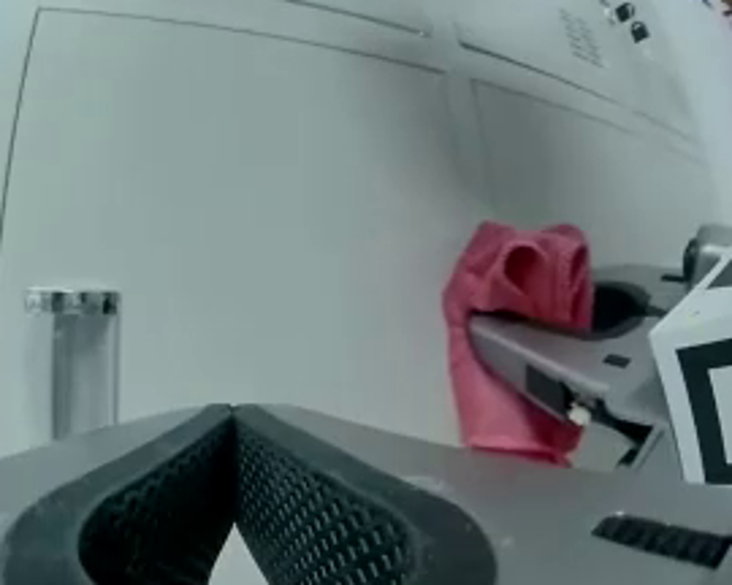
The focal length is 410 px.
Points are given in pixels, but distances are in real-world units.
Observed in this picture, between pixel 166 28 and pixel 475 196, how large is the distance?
0.215 m

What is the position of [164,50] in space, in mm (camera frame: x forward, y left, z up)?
(164, 96, 123)

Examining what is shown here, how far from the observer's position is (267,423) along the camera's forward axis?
4.03 inches

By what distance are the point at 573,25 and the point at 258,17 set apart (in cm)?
37.9

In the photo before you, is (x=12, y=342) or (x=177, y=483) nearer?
(x=177, y=483)

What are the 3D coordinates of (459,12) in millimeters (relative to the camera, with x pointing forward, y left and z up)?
(289, -88, 214)

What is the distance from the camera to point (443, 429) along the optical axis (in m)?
0.249

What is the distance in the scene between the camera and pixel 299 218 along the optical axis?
20.3 cm

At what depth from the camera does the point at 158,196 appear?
16.3 cm

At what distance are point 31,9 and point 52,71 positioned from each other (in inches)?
1.66

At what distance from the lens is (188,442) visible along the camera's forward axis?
0.088 meters

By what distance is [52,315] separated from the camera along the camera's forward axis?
137 mm

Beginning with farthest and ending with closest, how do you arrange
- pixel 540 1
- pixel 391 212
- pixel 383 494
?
pixel 540 1 > pixel 391 212 > pixel 383 494

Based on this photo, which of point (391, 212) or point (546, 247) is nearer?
point (546, 247)

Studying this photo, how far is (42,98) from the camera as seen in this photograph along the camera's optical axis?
131mm

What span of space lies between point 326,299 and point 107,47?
17.1cm

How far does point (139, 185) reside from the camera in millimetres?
158

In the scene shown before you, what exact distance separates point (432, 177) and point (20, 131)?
0.230 m

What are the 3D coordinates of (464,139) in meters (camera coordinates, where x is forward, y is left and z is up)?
(0.273, -0.070, 0.099)

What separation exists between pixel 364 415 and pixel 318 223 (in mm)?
103

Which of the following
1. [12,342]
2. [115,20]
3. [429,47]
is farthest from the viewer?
[429,47]

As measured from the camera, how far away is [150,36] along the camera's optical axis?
0.160m

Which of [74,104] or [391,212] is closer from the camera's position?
[74,104]
